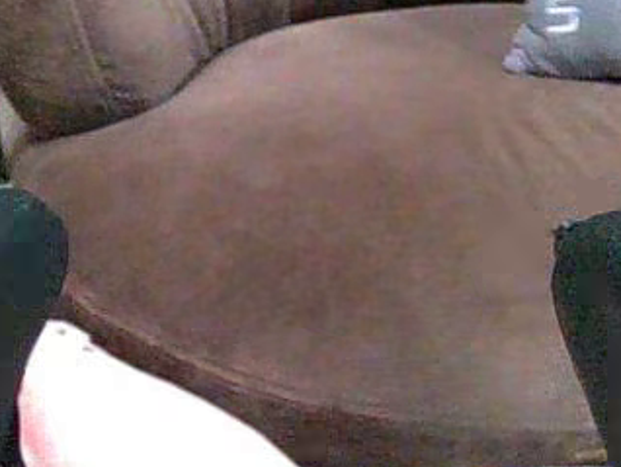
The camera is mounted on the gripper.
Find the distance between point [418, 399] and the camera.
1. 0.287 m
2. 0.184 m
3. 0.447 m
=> 3. 0.447 m
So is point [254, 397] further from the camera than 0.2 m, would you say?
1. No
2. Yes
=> 2. Yes
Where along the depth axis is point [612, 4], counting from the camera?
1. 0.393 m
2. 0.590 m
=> 2. 0.590 m
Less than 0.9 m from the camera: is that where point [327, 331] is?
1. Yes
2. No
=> 1. Yes
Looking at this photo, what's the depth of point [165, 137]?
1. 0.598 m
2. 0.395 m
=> 1. 0.598 m
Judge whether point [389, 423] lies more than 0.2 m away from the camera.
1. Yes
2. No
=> 1. Yes
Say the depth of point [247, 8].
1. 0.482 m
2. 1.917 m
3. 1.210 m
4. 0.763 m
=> 4. 0.763 m
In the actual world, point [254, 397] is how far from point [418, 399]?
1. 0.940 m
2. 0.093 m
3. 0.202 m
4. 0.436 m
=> 2. 0.093 m
